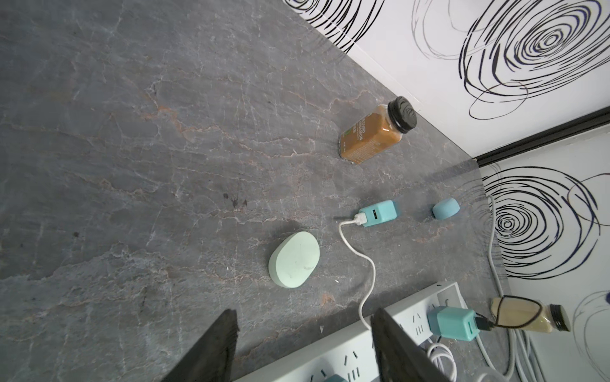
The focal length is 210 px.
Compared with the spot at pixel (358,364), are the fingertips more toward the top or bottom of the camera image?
Top
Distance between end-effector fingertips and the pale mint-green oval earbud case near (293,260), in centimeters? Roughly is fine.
12 centimeters
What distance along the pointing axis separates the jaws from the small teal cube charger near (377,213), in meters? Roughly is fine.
0.19 meters
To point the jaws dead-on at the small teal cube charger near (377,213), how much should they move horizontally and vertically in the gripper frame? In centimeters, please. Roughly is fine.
Right: 10 centimeters, down: 7 centimeters
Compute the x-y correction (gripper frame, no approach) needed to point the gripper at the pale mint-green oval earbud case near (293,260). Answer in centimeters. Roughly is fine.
Left: 1 centimeter, then down: 6 centimeters
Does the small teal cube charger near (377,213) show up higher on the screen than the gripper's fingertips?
Yes
